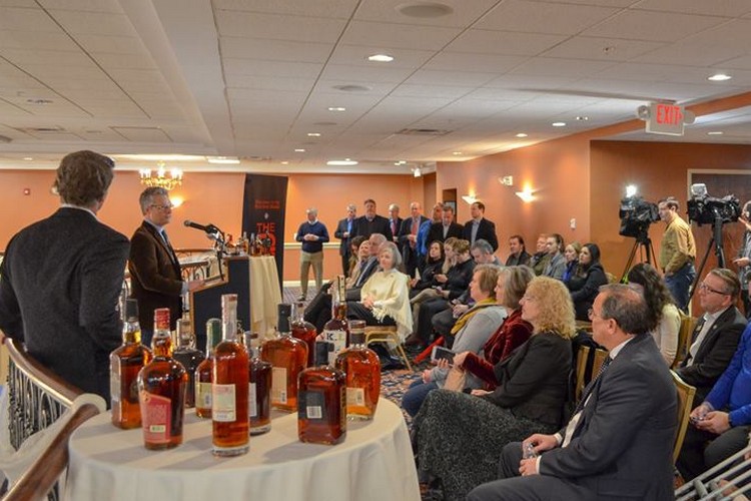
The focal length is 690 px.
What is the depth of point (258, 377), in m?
1.542
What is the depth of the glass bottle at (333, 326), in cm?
193.2
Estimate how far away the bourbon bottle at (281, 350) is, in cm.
173.0
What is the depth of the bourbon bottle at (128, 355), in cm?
160.6
